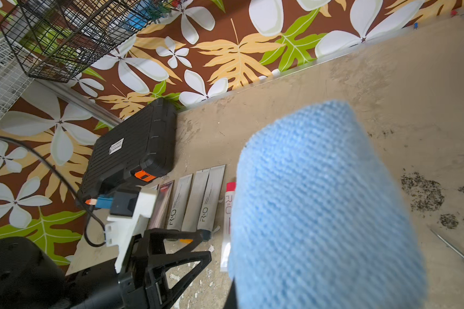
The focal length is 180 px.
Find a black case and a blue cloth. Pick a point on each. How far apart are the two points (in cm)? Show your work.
Black case: at (144, 157), depth ≈ 51.5 cm
Blue cloth: at (309, 169), depth ≈ 5.3 cm
Difference across the image ≈ 32.7 cm
Depth difference = 51.5 - 5.3 = 46.2 cm
Distance = √(difference across the image² + depth difference²) = √(32.7² + 46.2²) = 56.6 cm
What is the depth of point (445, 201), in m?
0.260
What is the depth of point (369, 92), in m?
0.383
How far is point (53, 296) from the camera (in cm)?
18.3
